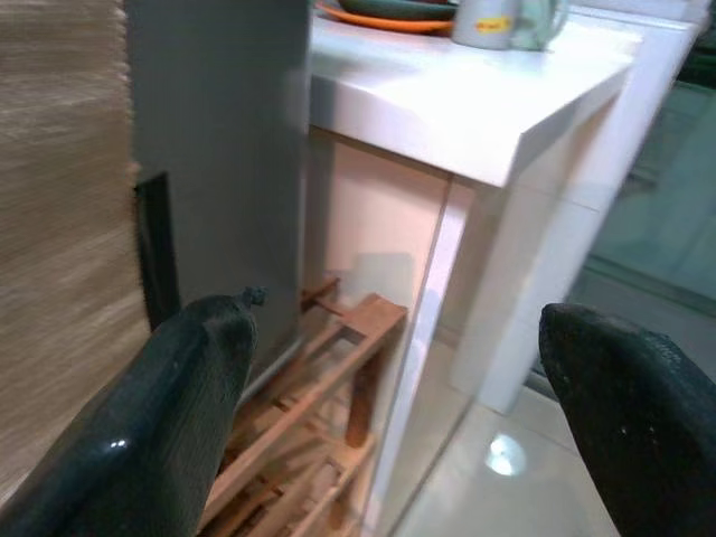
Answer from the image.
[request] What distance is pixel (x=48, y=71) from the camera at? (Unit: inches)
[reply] 4.7
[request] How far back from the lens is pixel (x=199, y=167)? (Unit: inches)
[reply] 7.1
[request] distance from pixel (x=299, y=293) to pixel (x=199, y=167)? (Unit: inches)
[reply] 5.7
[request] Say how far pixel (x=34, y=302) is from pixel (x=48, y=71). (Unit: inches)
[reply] 2.7
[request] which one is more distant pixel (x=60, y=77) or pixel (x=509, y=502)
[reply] pixel (x=509, y=502)
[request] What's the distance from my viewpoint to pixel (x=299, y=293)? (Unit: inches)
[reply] 12.3
